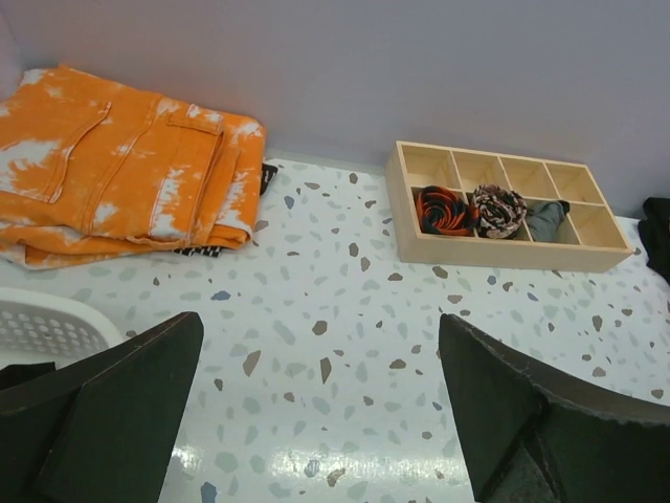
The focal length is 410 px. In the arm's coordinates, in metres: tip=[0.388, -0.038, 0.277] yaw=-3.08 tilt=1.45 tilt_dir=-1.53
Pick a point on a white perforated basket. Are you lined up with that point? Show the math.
White perforated basket: pixel (45, 327)
Where the gripper would land if it went straight down: (272, 448)
Error right in the image: about -0.191 m
Error up in the image: about 0.072 m
Image right, in the arm's axes = (cos(yaw), sin(yaw)) = (cos(-3.08), sin(-3.08)) = (-0.998, -0.062)
Image up, in the arm's axes = (-sin(yaw), cos(yaw)) = (0.062, -0.998)
Move = error right * image right + error up * image up = -0.191 * (-0.998, -0.062) + 0.072 * (0.062, -0.998) = (0.195, -0.060) m
New position = tip + move = (0.388, -0.038) + (0.195, -0.060) = (0.583, -0.098) m
Distance to move = sqrt(0.195^2 + (-0.060)^2) = 0.204 m
Lined up (within 0.02 m)? 0.204 >= 0.02, so no
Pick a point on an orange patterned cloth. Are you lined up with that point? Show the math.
Orange patterned cloth: pixel (115, 170)
Where the gripper would land if it went straight down: (272, 448)
Error right in the image: about -0.190 m
Error up in the image: about 0.248 m
Image right, in the arm's axes = (cos(yaw), sin(yaw)) = (cos(-3.08), sin(-3.08)) = (-0.998, -0.062)
Image up, in the arm's axes = (-sin(yaw), cos(yaw)) = (0.062, -0.998)
Move = error right * image right + error up * image up = -0.190 * (-0.998, -0.062) + 0.248 * (0.062, -0.998) = (0.205, -0.236) m
New position = tip + move = (0.388, -0.038) + (0.205, -0.236) = (0.593, -0.274) m
Distance to move = sqrt(0.205^2 + (-0.236)^2) = 0.313 m
Lined up (within 0.02 m)? 0.313 >= 0.02, so no
